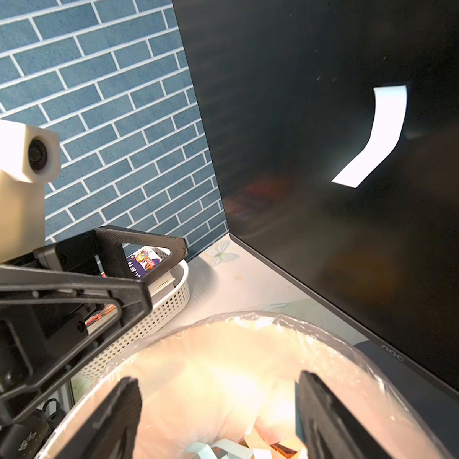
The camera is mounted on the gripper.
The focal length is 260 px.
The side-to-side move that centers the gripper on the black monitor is 4.7 inches to the right.
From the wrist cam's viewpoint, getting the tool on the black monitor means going up.
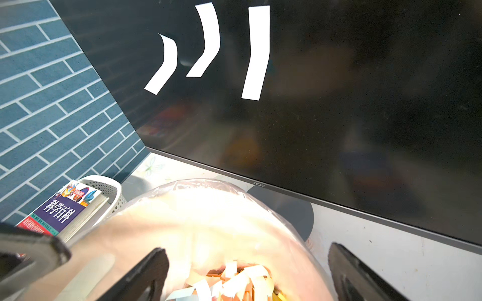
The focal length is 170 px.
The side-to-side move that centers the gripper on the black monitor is 3.3 inches to the right.
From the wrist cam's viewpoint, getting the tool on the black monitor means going up.
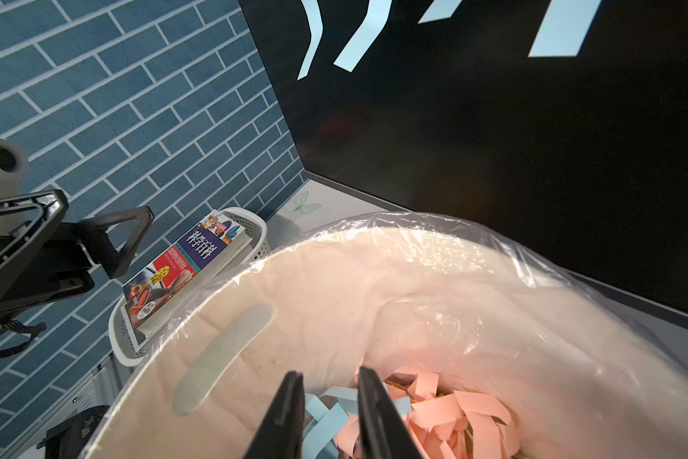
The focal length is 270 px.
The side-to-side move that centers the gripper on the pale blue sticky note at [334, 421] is 0.4 inches to the right.
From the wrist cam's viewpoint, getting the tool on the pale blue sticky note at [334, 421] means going down.
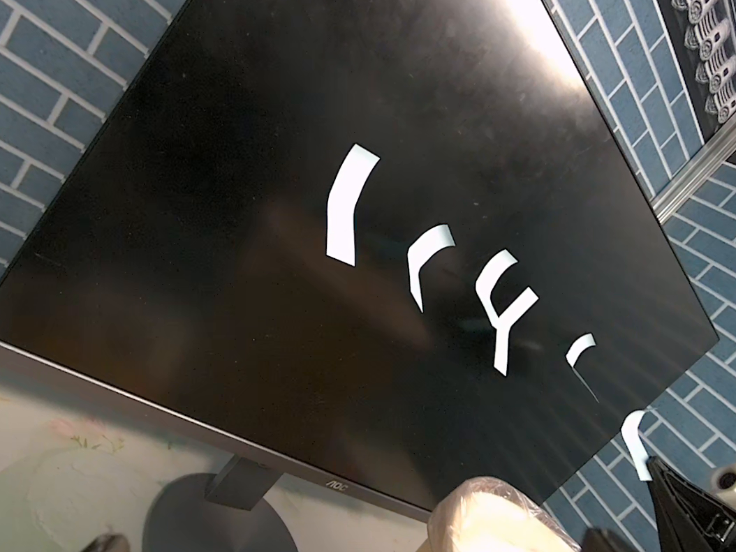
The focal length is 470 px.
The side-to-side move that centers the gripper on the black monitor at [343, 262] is 0.3 inches to the left.
